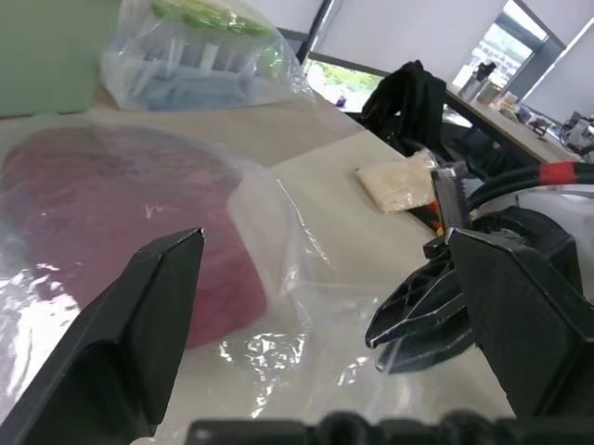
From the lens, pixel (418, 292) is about 5.8 inches away.
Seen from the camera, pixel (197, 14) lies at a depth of 14.4 inches.
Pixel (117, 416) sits 2.5 inches from the camera.
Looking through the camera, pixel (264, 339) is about 10.1 inches away.
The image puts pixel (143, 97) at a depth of 14.7 inches.
